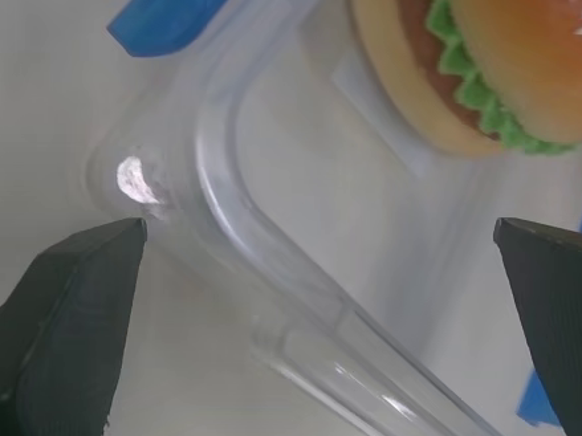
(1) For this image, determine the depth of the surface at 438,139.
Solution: 6.5 in.
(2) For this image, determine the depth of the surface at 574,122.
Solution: 5.6 in.
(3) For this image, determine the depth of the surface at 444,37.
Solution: 5.7 in.
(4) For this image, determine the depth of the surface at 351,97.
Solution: 5.9 in.
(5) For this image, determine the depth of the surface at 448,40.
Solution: 5.7 in.
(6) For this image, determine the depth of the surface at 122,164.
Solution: 4.2 in.
